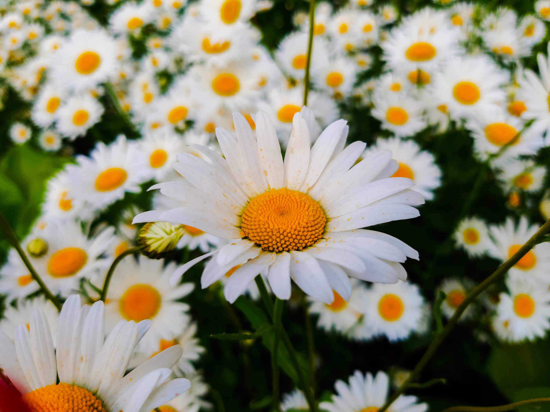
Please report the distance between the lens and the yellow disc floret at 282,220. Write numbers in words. ten centimetres
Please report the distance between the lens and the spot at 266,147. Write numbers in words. eleven centimetres
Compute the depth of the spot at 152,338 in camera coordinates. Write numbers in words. fourteen centimetres
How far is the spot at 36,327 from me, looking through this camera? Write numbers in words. nine centimetres
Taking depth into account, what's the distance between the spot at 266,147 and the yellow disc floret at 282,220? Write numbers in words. two centimetres
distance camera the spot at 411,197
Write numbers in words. ten centimetres
